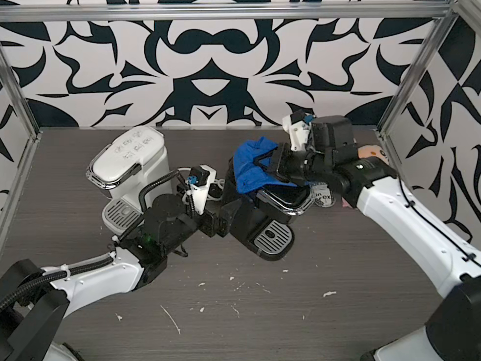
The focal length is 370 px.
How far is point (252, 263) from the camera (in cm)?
92.8
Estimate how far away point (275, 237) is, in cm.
95.1
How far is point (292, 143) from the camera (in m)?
0.730
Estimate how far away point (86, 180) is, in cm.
82.1
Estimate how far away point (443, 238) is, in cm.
48.3
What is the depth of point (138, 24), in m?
0.983
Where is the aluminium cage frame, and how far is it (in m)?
(451, 9), 0.920 m
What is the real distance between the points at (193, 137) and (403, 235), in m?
0.806
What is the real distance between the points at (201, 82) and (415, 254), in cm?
77.5
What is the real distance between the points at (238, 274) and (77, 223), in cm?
44.5
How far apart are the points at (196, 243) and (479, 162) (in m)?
0.703
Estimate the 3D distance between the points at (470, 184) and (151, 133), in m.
0.779
